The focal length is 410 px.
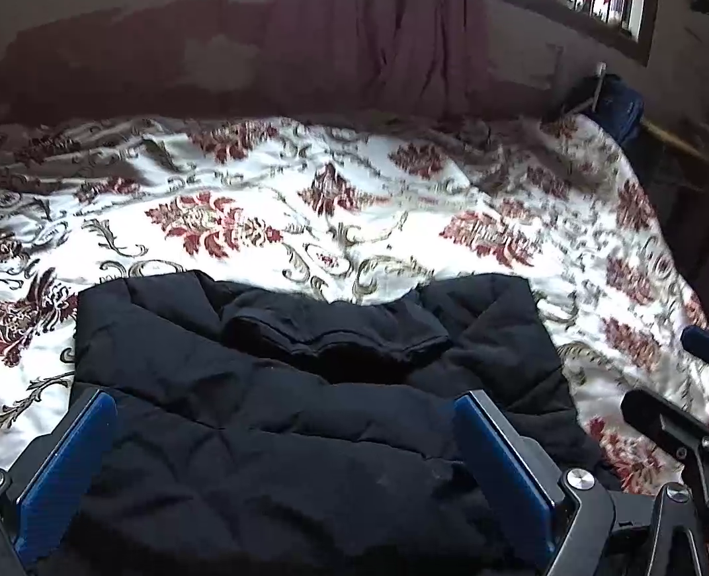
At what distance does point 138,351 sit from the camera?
0.290 metres

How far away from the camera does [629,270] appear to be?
0.815 metres

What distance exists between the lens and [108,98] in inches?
36.40

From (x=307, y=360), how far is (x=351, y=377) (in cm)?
4.9

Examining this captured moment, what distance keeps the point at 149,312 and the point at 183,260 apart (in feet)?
0.488

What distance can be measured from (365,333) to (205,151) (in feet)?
1.951

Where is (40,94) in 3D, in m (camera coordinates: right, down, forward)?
(-0.904, -0.583, 0.834)

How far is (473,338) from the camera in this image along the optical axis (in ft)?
1.437

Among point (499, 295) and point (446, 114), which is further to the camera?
point (446, 114)

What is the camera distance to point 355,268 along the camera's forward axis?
59.9 cm

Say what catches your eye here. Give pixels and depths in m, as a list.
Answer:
- black padded jacket [305,412]: 0.304 m
- flowered bedspread [266,214]: 0.600 m

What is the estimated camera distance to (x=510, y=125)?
1.174 meters

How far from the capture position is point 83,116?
927mm

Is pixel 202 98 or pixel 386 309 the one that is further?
pixel 202 98

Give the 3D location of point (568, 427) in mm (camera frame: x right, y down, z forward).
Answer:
(215, 135, 344)

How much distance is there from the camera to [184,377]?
0.292m

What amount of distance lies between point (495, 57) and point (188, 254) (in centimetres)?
117.7

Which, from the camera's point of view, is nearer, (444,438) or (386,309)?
(444,438)
